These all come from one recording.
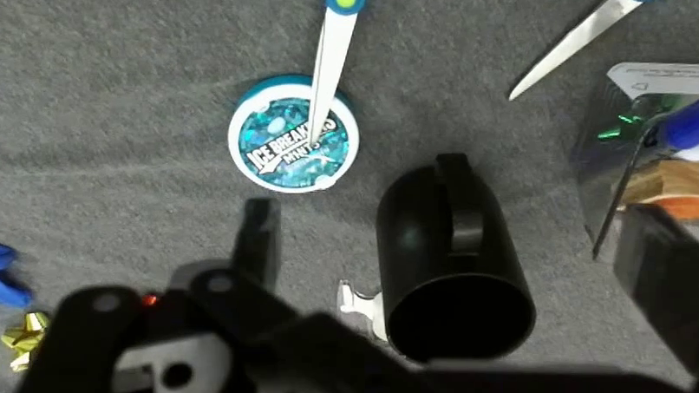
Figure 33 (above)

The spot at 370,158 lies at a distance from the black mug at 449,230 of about 0.084 metres.
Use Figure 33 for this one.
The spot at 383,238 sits 0.394 metres from the camera.
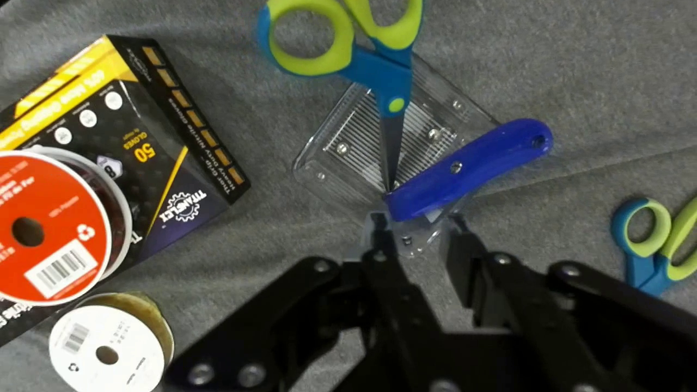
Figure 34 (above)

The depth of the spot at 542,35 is 0.291 metres.
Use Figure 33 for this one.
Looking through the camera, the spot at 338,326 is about 0.097 metres away.
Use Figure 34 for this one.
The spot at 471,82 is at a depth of 0.301 metres.
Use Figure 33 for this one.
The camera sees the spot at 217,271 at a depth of 0.117 metres.
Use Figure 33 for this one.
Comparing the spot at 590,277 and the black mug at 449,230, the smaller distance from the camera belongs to the black mug at 449,230.
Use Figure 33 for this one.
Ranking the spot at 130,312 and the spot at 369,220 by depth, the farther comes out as the spot at 369,220.
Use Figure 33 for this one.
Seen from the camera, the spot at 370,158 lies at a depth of 0.413 metres.
